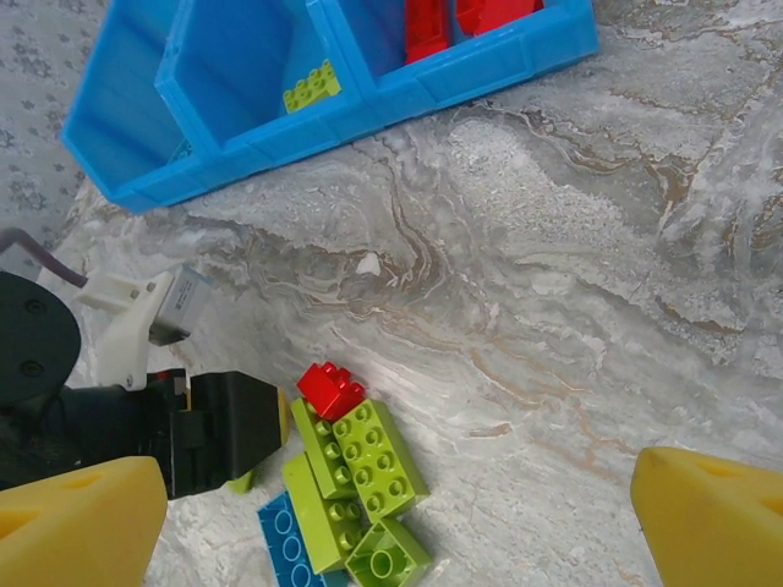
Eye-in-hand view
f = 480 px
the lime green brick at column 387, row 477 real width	36 millimetres
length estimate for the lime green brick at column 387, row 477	63 millimetres
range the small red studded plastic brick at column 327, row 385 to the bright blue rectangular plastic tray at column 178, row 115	259 millimetres
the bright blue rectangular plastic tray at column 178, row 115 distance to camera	387 millimetres
